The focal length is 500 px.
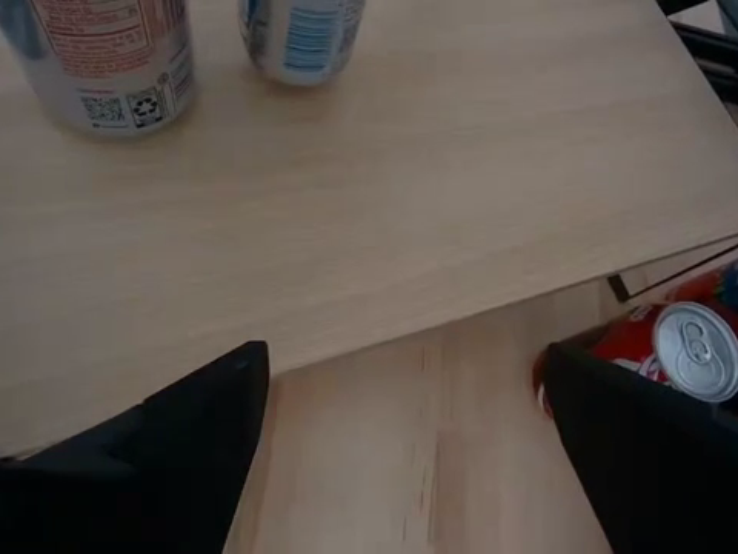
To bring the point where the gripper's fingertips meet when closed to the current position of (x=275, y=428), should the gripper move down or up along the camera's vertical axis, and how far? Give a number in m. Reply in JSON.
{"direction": "down", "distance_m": 0.078}

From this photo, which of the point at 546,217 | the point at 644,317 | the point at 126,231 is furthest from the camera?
the point at 644,317

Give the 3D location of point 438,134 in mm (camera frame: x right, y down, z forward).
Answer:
(35, -71, 249)

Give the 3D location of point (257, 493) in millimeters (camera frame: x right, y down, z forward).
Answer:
(-69, 133, 304)

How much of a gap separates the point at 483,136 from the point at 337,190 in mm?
85

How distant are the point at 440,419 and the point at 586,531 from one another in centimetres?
12.5

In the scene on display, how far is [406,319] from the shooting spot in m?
0.209

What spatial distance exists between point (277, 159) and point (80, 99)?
0.079 metres

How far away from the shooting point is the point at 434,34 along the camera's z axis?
274 mm

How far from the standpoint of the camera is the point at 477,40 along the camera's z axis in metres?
0.280

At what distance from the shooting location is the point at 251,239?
20.7 cm

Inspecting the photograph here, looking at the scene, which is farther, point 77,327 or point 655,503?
point 77,327

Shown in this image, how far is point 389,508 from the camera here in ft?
1.039

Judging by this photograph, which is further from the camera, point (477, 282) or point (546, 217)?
point (546, 217)

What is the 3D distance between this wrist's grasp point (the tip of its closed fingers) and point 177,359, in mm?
110

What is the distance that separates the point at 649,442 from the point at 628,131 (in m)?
0.252

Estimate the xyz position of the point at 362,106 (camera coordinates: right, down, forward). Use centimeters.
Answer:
(-0.3, -8.3, 24.5)

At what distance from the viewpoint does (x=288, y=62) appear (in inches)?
8.38

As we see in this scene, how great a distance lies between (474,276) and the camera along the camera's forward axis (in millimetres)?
223

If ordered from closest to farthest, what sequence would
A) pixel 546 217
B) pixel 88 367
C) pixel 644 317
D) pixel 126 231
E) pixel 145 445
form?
pixel 145 445 < pixel 88 367 < pixel 126 231 < pixel 546 217 < pixel 644 317

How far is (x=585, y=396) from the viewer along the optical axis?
0.091 metres

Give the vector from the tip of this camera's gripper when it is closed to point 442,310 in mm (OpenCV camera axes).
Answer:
(22, -6, 104)

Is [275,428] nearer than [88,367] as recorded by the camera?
No

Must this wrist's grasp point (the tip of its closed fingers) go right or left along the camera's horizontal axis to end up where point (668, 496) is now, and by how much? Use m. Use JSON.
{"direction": "right", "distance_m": 0.033}

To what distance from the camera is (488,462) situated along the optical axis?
341 mm

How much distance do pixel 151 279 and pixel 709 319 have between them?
28.5 cm

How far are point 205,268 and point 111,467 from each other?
0.490 feet
